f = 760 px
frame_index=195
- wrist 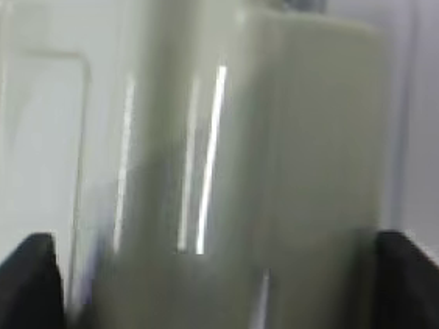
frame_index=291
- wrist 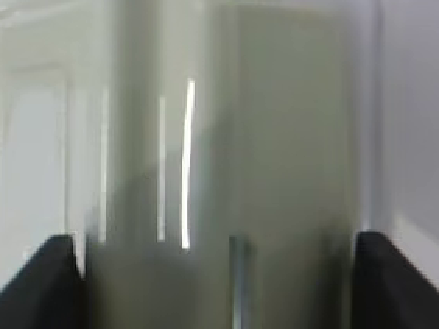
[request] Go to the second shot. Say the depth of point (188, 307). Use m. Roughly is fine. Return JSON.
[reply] {"estimate_m": 0.10}
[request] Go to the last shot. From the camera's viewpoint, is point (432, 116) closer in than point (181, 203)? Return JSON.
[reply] {"estimate": false}
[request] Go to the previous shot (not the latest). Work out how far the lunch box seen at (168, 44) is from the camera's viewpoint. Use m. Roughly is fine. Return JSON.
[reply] {"estimate_m": 0.09}
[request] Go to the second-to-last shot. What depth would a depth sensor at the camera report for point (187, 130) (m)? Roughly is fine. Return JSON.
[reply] {"estimate_m": 0.09}
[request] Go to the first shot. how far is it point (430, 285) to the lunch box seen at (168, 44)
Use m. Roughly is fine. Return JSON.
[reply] {"estimate_m": 0.05}
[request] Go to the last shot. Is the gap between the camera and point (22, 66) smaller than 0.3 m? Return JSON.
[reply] {"estimate": true}
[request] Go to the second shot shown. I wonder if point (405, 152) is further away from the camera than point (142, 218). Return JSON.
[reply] {"estimate": true}
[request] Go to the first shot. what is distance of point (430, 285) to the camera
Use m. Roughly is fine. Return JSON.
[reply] {"estimate_m": 0.10}
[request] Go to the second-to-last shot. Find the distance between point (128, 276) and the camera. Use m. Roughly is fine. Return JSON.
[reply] {"estimate_m": 0.10}
